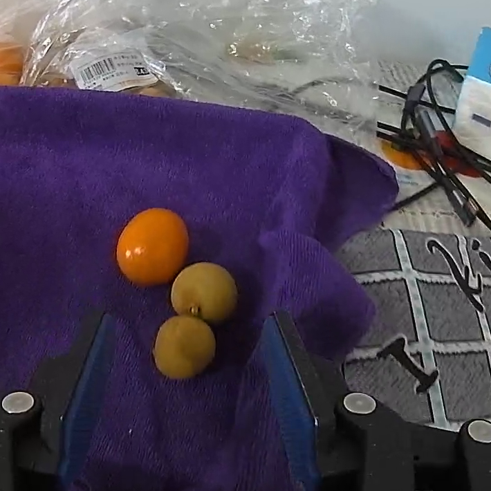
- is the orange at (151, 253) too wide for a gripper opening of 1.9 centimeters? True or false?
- true
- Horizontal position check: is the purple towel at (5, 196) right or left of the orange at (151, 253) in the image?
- left
